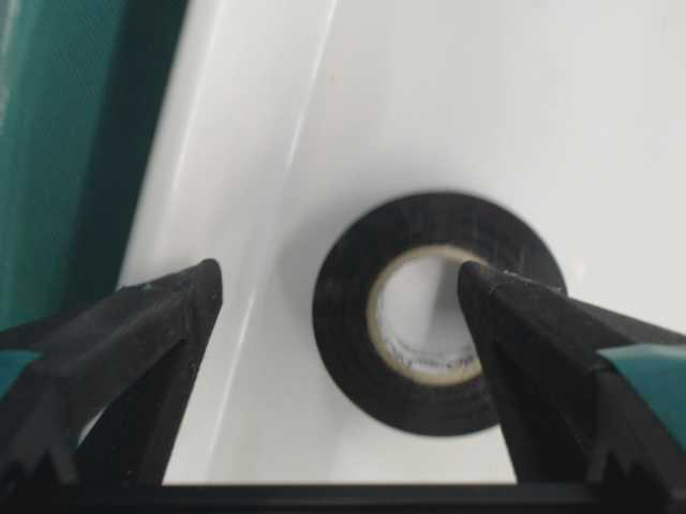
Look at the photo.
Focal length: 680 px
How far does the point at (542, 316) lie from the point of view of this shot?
11.9 cm

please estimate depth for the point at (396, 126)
19.5 cm

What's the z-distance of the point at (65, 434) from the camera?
9.2 cm

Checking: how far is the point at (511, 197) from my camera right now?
19.3 cm

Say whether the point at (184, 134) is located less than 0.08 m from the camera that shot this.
no

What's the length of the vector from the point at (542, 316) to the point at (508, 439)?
3.1 cm

